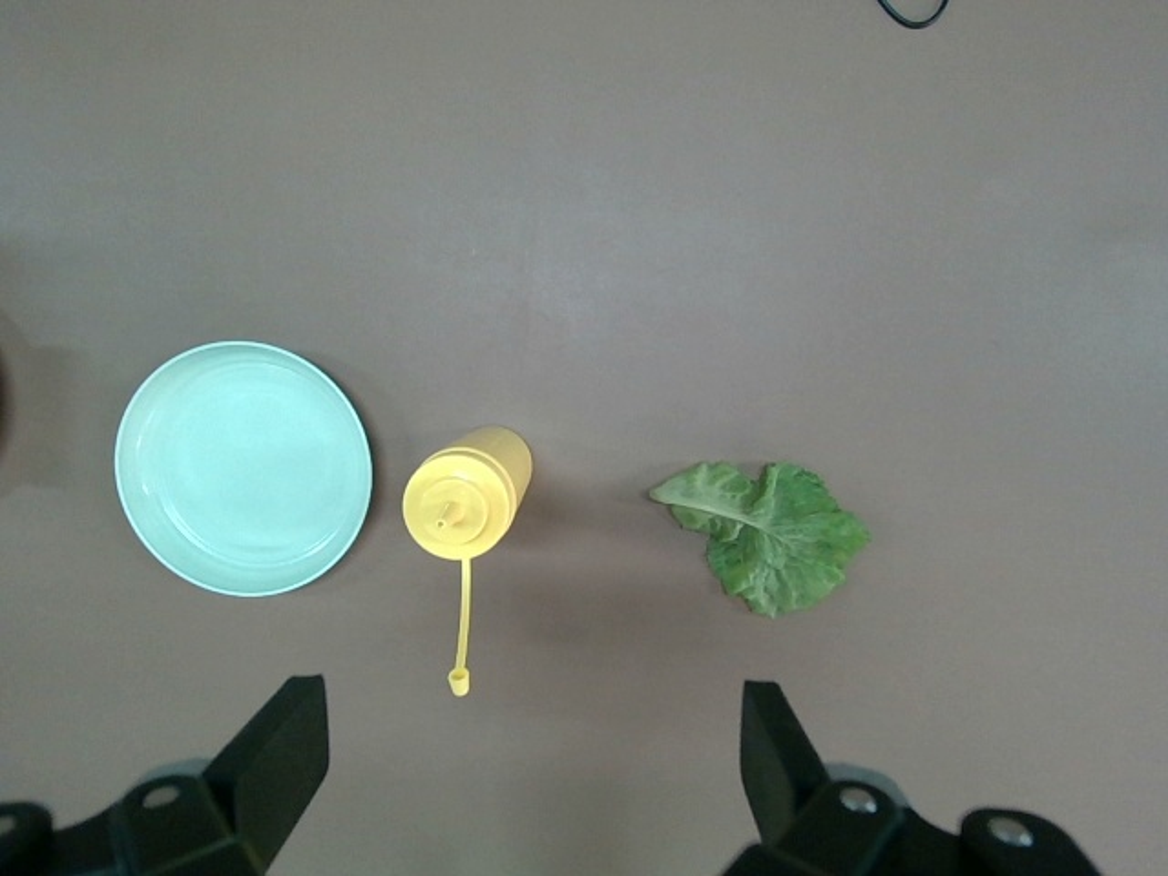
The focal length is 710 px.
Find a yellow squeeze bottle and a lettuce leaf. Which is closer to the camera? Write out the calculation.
Yellow squeeze bottle: pixel (466, 497), depth ≈ 39.8 cm
Lettuce leaf: pixel (769, 533), depth ≈ 55.0 cm
Compare the depths: 39.8 < 55.0
Closer to the camera: yellow squeeze bottle
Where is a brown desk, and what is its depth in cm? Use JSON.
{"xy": [730, 221], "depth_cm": 54.2}
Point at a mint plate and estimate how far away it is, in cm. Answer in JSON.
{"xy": [243, 466], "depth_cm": 55.7}
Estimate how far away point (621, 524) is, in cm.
56.8
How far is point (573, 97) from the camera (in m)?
0.53
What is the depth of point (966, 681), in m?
0.58
